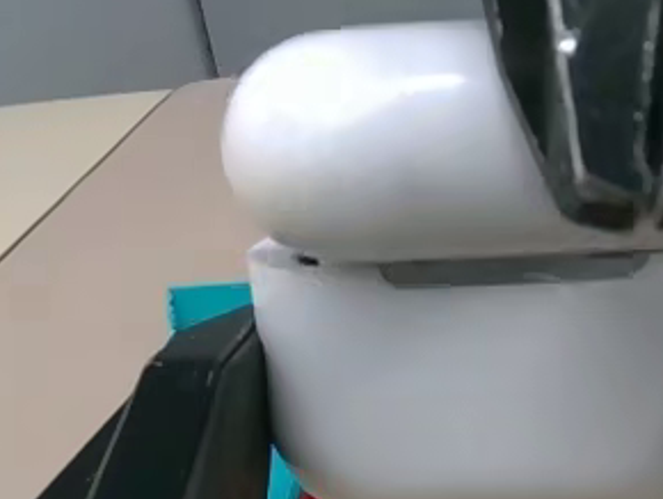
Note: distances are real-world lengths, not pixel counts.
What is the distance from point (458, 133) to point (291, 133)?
1.3cm

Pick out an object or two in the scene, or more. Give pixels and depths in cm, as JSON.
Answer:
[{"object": "white case", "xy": [506, 355], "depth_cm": 8.0}]

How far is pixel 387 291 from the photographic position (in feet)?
0.263

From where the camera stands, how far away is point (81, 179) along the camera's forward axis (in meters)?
0.531

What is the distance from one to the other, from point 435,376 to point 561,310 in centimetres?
1.3

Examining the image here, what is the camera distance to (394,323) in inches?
3.19

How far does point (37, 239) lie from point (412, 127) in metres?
0.420

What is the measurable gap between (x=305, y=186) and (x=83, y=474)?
2.8 centimetres

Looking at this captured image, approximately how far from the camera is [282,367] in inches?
3.41

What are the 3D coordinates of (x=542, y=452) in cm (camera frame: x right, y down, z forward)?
(2.0, 1.9, 8.2)

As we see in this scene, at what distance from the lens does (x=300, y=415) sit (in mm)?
87

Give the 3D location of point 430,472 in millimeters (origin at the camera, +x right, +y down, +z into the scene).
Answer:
(10, 21, 84)

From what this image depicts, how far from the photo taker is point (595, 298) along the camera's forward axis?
0.078m

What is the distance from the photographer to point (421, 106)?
6.9 cm

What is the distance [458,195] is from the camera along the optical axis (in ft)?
0.229
